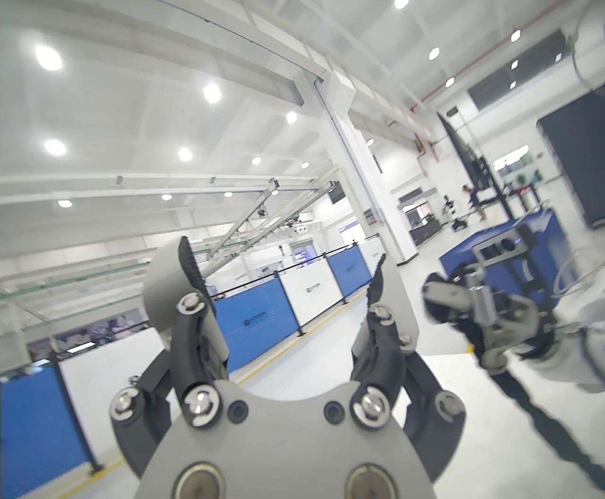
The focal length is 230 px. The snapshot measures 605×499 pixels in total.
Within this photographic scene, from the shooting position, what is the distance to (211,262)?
6.814 m

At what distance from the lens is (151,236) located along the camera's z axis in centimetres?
617.9

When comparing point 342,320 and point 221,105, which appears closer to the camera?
point 342,320

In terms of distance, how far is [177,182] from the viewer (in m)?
5.387

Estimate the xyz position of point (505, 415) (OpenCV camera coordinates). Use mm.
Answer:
(419, 313, 393)

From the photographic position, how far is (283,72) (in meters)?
5.350

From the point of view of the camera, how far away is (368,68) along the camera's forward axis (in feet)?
19.568

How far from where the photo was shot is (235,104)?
15.820 ft

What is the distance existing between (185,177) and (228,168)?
1.134m

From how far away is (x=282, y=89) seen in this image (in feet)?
17.605

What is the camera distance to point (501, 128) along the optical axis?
5135mm

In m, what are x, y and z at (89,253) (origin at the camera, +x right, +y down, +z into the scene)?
(-4.896, 0.004, 5.321)

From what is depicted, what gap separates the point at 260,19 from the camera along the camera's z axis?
3.943 meters

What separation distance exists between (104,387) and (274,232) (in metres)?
5.402

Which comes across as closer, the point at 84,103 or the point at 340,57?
the point at 84,103

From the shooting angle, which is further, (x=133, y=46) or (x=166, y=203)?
(x=166, y=203)

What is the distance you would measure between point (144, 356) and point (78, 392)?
24.43 inches

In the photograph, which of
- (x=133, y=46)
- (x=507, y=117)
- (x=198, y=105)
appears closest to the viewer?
(x=133, y=46)

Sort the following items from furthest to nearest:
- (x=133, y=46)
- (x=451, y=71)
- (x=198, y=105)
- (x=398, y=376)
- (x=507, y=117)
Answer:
1. (x=451, y=71)
2. (x=507, y=117)
3. (x=198, y=105)
4. (x=133, y=46)
5. (x=398, y=376)

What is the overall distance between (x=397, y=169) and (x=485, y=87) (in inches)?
112.85

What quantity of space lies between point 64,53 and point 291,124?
4.590 meters

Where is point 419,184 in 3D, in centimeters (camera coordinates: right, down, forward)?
(399.1, -211.4, 681.9)

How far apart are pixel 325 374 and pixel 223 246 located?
211.35 inches
